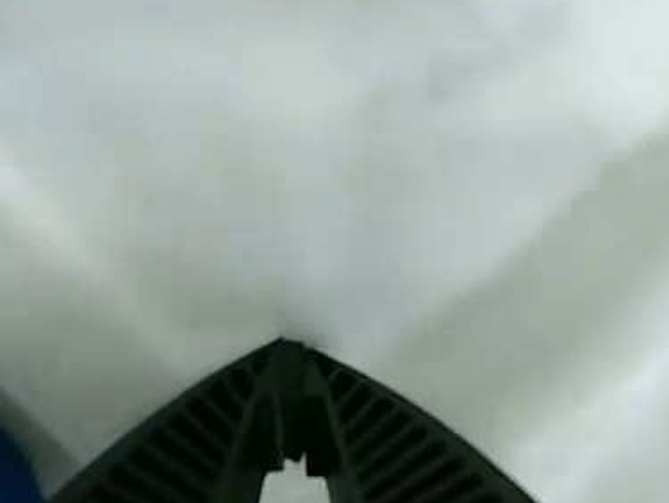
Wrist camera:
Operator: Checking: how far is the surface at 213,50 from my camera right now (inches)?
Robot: 4.2
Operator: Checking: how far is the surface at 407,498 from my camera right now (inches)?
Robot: 3.7
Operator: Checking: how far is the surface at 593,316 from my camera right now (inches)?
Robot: 4.8
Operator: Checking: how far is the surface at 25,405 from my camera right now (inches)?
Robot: 5.0
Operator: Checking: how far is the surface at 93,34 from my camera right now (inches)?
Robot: 4.1
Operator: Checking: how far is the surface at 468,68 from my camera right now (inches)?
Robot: 4.2
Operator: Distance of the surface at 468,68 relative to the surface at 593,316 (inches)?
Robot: 1.7
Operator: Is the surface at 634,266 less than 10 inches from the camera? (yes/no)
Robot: Yes
